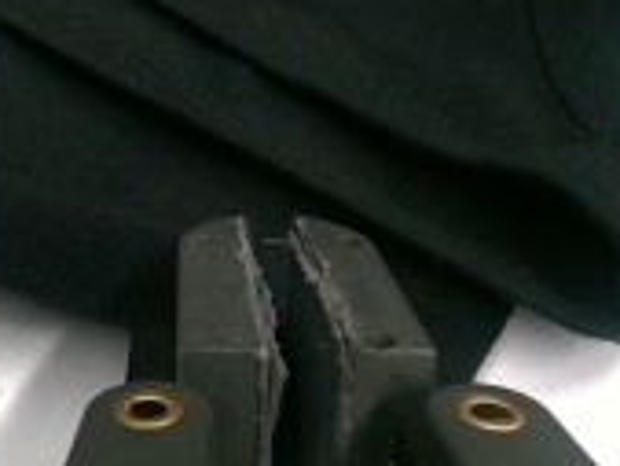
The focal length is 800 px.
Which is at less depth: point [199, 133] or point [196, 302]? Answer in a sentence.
It looks like point [196, 302] is nearer.
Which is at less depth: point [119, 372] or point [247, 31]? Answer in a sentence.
It looks like point [119, 372] is nearer.
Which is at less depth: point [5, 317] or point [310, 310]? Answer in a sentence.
It looks like point [310, 310] is nearer.
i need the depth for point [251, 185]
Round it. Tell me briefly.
About 0.14 metres from the camera.
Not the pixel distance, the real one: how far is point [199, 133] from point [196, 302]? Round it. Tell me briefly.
Close to 0.06 metres.
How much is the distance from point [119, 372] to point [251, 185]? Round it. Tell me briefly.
approx 0.04 metres
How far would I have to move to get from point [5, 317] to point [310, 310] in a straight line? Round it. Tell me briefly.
Approximately 0.06 metres.
